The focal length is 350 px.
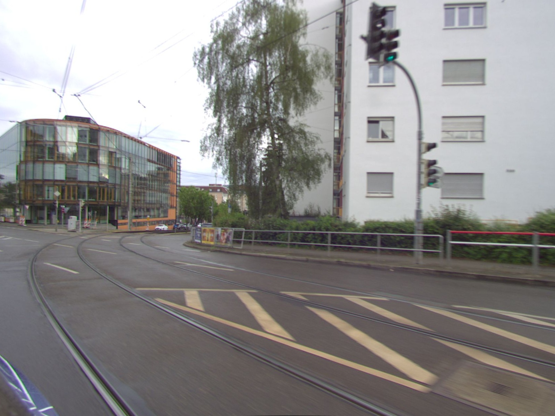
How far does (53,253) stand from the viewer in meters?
13.3

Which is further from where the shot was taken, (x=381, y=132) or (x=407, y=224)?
(x=381, y=132)

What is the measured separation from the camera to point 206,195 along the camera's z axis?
52.2 meters

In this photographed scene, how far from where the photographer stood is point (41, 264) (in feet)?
33.3

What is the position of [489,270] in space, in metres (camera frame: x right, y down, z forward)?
(5.50, 1.57, 8.73)

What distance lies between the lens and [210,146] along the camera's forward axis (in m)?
22.2

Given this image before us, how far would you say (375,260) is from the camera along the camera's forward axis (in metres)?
10.9

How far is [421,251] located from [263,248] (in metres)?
6.55

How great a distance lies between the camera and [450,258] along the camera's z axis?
1072 cm

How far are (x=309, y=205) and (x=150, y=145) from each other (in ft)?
181

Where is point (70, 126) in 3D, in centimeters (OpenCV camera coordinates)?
(-3463, -1328, 5977)

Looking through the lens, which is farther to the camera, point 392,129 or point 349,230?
point 392,129

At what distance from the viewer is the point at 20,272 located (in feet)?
28.5

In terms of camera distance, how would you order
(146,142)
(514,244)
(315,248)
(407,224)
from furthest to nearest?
(146,142) > (315,248) > (407,224) > (514,244)

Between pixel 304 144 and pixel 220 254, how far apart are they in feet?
39.0

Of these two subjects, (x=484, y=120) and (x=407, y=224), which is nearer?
(x=407, y=224)

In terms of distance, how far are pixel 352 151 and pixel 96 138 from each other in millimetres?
62688

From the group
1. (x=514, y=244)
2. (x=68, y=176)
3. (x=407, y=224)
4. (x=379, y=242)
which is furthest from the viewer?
(x=68, y=176)

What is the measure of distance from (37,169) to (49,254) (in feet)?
182

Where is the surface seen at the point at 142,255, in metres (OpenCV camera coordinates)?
(-4.94, 1.70, 12.98)

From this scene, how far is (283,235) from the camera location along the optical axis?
17.2 meters

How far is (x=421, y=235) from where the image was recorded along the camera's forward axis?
12726 millimetres

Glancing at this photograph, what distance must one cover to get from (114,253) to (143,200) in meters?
66.6
